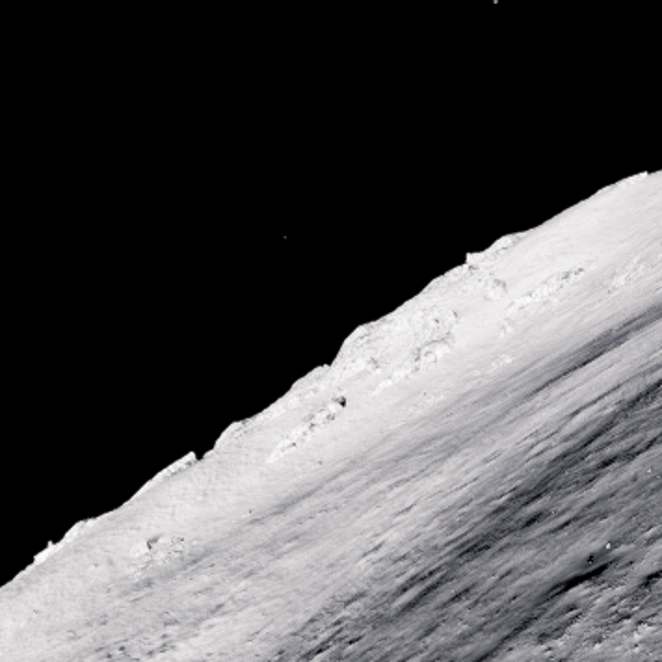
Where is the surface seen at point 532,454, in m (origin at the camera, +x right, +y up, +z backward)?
(6.57, -4.16, -19.36)

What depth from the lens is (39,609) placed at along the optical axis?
200 feet

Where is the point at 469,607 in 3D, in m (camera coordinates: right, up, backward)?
(2.25, -4.54, -9.36)

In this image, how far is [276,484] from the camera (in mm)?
66023

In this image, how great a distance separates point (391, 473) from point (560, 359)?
15025mm

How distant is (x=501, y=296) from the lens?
7418cm

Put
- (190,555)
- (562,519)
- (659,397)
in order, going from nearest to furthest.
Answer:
1. (562,519)
2. (659,397)
3. (190,555)

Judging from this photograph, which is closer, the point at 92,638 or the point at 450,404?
the point at 92,638

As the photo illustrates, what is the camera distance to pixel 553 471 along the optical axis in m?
14.9

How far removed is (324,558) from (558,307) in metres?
41.6

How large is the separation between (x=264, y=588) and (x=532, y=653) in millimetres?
30957

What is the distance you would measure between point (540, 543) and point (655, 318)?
27179 millimetres

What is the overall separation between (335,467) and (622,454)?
5000 cm

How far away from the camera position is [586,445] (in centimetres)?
1501

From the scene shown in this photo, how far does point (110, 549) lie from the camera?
68.0 m

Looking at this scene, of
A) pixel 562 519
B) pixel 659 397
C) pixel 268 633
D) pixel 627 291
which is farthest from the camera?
pixel 627 291

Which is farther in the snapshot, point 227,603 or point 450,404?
point 450,404

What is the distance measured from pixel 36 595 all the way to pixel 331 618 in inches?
2376

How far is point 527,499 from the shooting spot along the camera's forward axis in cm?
1417

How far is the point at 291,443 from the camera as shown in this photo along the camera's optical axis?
73262mm

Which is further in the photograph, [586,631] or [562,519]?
[562,519]

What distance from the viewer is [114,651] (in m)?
38.6

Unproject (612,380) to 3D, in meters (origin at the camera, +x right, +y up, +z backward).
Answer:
(10.03, -1.91, -21.54)
